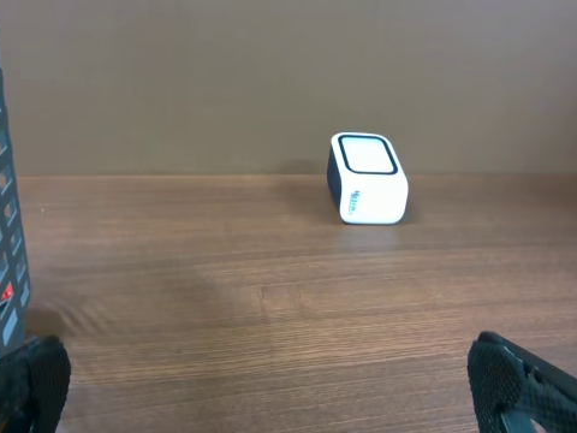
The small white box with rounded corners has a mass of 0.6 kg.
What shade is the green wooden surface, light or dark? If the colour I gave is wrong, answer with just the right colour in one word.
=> Brown
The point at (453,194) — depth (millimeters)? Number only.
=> 637
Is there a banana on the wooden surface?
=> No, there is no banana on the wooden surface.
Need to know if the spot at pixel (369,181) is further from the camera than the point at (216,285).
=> yes
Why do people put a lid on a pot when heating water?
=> A lid keeps the heat in so the water boils faster.
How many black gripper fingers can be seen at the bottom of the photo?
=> There are two black gripper fingers.
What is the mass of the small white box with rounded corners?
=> 0.6 kg
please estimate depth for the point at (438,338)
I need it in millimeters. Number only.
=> 355
